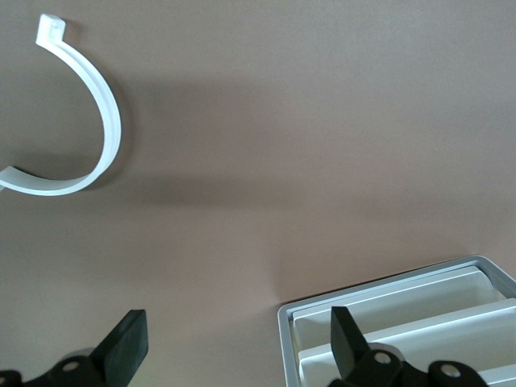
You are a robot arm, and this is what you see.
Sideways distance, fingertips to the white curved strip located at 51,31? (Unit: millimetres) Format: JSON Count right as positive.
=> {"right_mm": -172}
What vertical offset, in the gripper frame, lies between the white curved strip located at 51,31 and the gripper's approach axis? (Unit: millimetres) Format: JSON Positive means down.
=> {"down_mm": -196}
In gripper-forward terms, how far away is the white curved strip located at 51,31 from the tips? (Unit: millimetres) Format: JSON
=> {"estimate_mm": 123}
